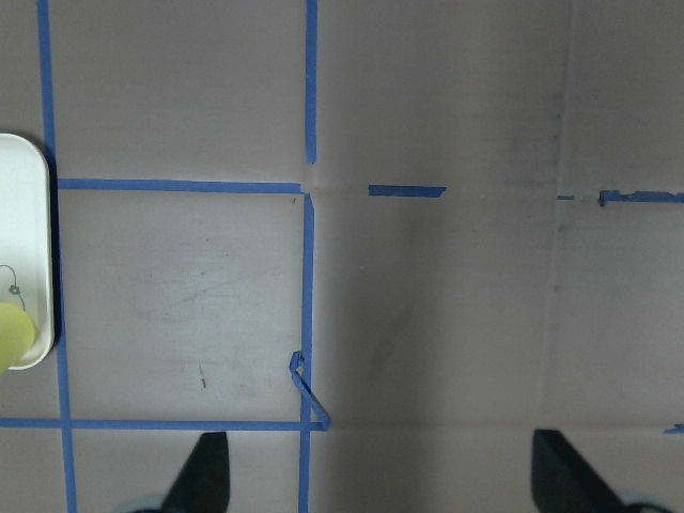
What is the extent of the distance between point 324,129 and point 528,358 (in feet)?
0.996

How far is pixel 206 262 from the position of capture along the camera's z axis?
0.476 m

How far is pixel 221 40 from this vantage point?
44.7 centimetres

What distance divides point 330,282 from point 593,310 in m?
0.264

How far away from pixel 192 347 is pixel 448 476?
0.964ft

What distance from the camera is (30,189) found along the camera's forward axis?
45.7cm

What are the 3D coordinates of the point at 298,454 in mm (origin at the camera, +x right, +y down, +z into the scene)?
(-49, 204, 507)

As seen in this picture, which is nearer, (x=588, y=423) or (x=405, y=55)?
(x=405, y=55)

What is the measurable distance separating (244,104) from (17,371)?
0.344 meters

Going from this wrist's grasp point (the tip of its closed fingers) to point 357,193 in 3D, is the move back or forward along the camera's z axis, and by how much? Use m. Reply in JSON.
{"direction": "forward", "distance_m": 0.310}

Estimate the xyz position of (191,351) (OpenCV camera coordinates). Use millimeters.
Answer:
(-153, 94, 488)

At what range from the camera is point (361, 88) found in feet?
1.497

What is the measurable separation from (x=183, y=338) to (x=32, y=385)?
0.158m

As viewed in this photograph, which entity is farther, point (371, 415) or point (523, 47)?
point (371, 415)

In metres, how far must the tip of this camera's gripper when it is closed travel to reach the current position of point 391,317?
0.330

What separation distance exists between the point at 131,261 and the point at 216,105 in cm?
16.9

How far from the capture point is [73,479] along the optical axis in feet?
1.655

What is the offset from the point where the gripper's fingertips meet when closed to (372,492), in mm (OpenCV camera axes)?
(15, 188, 355)

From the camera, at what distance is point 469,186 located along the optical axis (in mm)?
472

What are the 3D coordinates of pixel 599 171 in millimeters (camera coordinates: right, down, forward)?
(242, -81, 474)

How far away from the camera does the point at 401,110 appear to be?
1.510 ft

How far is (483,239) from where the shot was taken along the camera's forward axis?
48.0 centimetres

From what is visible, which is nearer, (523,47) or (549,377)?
(523,47)

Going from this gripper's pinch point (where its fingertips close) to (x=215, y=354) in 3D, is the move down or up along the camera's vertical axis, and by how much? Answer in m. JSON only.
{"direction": "down", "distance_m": 0.039}

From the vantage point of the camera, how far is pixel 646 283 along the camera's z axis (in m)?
0.492
